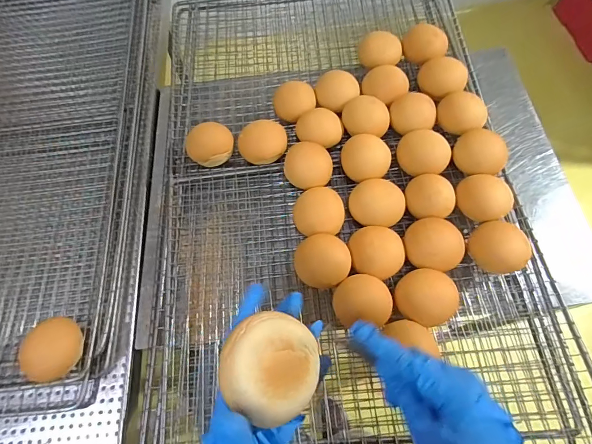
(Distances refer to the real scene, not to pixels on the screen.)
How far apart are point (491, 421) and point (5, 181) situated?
767 mm

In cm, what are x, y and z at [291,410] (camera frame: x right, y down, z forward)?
(-0.3, 13.4, 26.3)

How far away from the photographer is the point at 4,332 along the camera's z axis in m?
0.540

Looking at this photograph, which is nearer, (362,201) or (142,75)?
(362,201)

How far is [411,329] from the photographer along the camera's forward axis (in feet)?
1.525

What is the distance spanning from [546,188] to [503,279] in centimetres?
20.1

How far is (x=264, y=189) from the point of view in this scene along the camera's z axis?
0.600m

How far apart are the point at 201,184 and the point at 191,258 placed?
0.403 ft

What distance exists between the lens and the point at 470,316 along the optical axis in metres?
0.504

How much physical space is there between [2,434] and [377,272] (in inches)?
21.86

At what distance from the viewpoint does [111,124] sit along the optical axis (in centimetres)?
66.0

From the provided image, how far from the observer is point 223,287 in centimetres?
55.0

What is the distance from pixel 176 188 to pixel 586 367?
61.6 cm

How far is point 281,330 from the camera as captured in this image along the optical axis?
279 millimetres

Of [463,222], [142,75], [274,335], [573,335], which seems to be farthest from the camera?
[142,75]

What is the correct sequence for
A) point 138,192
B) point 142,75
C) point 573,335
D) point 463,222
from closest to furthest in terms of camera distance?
point 573,335 → point 463,222 → point 138,192 → point 142,75

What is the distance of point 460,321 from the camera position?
1.643 feet

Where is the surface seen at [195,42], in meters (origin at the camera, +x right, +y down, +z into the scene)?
(-0.208, -0.373, 0.749)

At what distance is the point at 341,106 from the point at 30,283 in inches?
22.29

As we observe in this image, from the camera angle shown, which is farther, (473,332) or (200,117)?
(200,117)

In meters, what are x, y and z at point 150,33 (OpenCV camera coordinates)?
(-0.310, -0.400, 0.767)

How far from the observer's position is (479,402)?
0.259 metres

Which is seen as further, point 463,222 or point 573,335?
point 463,222
